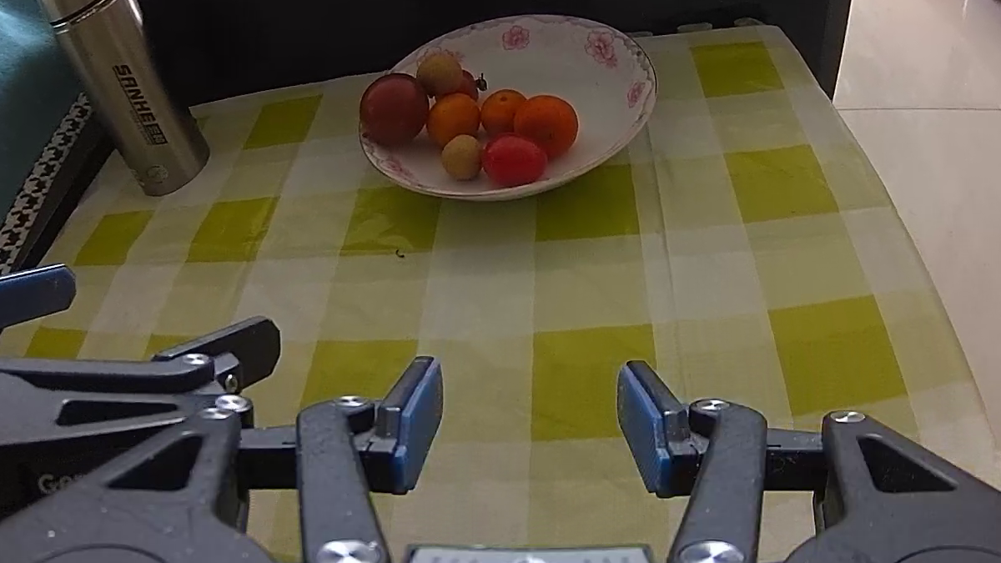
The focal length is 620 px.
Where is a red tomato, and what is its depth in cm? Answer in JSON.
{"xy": [514, 158], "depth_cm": 33.4}
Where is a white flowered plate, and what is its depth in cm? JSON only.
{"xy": [605, 58], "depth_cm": 40.2}
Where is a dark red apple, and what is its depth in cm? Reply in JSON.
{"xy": [394, 107], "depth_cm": 35.5}
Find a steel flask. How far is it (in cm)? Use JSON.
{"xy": [120, 67], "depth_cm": 34.0}
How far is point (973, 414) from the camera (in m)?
0.212
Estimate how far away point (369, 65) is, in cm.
47.2
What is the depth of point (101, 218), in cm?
40.2
